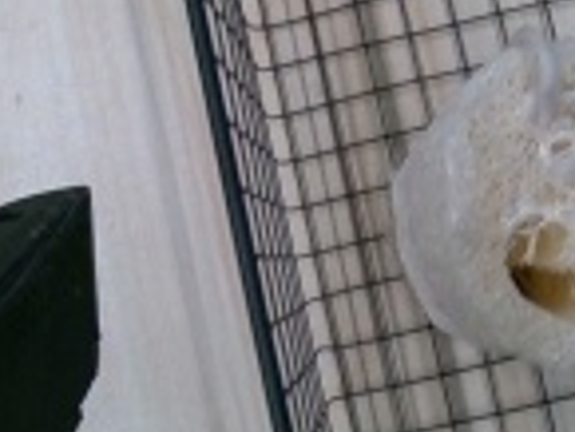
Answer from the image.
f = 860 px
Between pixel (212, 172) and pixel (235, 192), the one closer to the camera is pixel (235, 192).
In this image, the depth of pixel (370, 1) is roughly 240 mm.
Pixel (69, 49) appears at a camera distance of 250 mm.
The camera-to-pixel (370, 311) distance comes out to 236 mm.
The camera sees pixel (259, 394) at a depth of 238 mm.
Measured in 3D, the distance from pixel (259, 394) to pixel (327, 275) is 37 mm.
